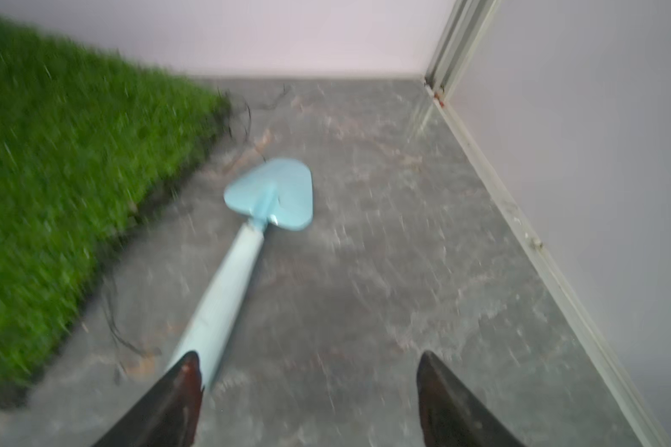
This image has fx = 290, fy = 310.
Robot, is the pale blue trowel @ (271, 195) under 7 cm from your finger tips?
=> no
